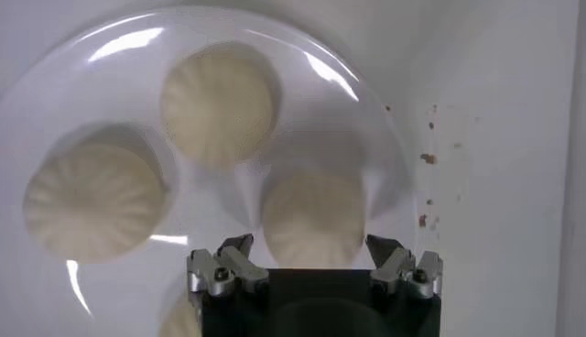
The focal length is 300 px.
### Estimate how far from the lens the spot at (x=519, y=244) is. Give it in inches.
Estimated at 11.1 inches.

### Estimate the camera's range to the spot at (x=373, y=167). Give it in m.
Its depth is about 0.244 metres.

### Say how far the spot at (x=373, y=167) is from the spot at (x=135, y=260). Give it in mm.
I'd say 199 millimetres.

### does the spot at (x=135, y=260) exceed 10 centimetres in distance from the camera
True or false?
true

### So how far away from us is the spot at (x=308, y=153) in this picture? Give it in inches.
Approximately 9.5 inches.

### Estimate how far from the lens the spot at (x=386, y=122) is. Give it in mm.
235 millimetres from the camera.

